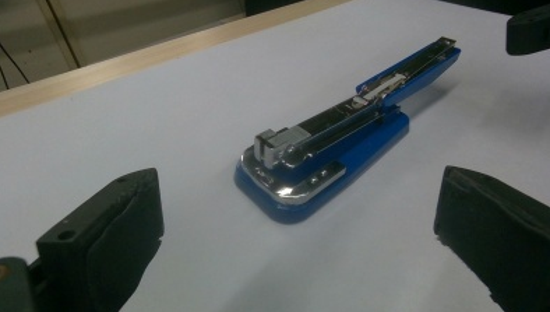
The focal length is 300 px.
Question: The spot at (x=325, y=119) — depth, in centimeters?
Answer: approximately 19 centimeters

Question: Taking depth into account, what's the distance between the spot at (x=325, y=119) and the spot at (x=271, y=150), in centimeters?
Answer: approximately 5 centimeters

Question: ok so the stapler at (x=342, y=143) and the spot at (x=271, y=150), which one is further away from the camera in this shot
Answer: the stapler at (x=342, y=143)

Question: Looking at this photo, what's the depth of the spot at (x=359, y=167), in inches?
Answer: approximately 8 inches

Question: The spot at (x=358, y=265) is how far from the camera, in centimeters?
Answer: approximately 15 centimeters

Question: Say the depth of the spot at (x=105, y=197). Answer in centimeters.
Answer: approximately 7 centimeters

